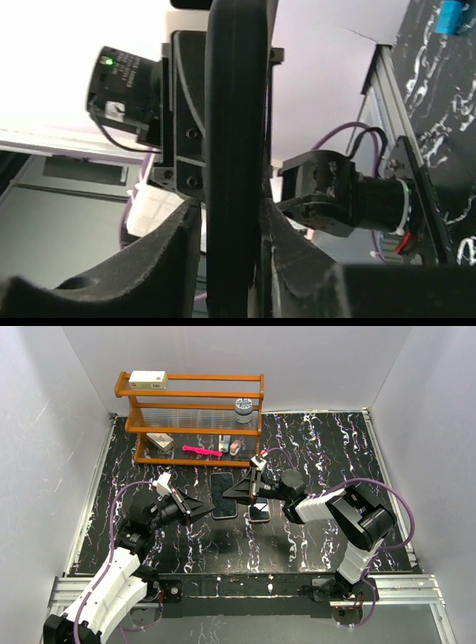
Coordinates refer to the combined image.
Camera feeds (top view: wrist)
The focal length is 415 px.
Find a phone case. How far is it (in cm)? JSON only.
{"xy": [234, 96], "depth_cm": 10.7}
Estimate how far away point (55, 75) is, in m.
0.766
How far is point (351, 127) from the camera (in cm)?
71.2
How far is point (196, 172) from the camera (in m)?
0.252
